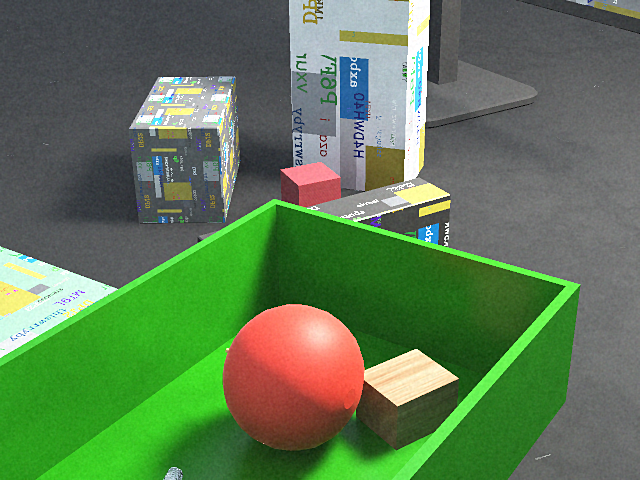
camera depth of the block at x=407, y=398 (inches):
19.0
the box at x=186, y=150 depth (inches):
28.0
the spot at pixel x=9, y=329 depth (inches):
22.3
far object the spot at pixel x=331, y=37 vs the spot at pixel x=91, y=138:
spot at pixel x=91, y=138
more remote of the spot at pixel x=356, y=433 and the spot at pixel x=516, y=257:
spot at pixel x=516, y=257
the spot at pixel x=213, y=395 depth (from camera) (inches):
21.0
